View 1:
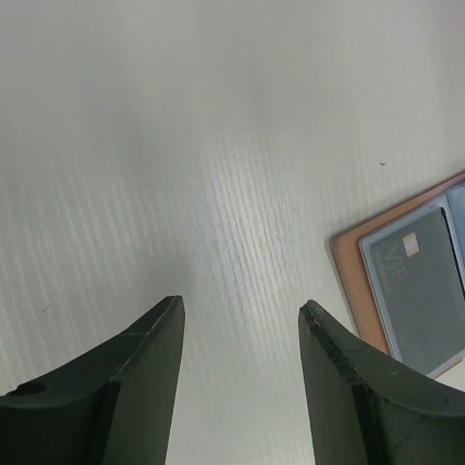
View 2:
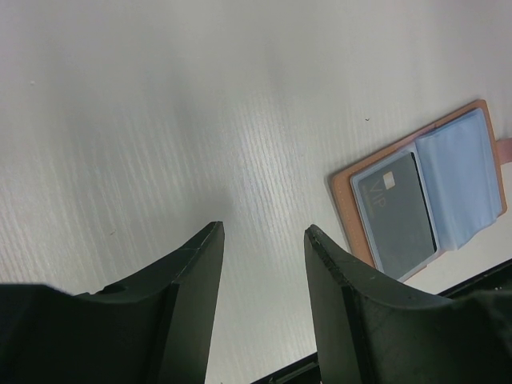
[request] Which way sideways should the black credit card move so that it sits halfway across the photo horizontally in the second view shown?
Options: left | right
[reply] left
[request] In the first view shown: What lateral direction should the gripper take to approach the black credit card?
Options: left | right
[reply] right
